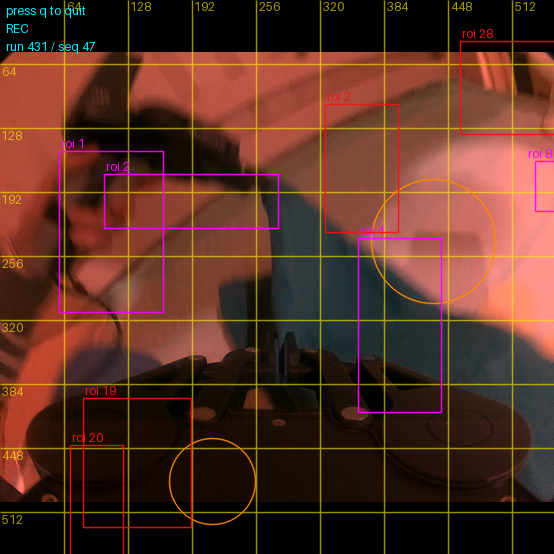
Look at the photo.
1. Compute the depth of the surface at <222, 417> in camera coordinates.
5.6 cm
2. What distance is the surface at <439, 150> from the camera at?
38.2 cm
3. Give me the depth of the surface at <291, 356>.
10.5 cm
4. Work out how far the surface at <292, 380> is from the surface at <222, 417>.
4.5 cm
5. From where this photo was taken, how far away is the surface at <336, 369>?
8.3 cm
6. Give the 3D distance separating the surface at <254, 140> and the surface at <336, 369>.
57.3 cm
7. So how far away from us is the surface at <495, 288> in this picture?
18.8 cm
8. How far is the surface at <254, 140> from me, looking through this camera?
52.3 cm
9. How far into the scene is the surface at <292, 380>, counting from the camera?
9.7 cm
